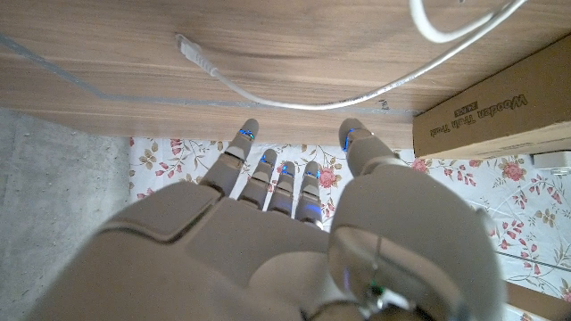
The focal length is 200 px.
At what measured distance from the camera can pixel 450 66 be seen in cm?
21.0

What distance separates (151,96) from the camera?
30.1 centimetres

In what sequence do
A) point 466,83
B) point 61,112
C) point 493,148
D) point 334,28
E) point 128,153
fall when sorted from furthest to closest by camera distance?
point 128,153, point 61,112, point 493,148, point 466,83, point 334,28

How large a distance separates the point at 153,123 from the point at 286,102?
311 millimetres

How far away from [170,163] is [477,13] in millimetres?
654

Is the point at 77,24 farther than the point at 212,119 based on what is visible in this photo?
No

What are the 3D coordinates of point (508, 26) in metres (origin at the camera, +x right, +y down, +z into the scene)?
(0.174, -0.103, 0.157)

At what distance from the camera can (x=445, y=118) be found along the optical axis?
280 mm

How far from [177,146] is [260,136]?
26.4cm

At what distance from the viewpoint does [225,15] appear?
15.5 centimetres

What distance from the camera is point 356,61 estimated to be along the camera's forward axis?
20.7 cm

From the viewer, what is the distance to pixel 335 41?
17.9cm

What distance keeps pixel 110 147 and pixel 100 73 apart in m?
0.461

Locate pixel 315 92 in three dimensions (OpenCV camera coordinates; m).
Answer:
(0.036, -0.096, 0.273)

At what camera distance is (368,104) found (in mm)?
308

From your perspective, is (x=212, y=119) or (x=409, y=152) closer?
(x=212, y=119)

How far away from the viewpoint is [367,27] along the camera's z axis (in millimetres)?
163

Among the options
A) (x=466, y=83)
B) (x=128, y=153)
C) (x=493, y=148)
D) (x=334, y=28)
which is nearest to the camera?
(x=334, y=28)

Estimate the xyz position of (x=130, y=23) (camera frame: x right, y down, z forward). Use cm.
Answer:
(-13.2, -11.1, 16.6)

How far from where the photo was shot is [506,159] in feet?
2.059

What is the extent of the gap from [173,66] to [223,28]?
94 mm

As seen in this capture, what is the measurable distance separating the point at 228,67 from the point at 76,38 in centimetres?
13.7
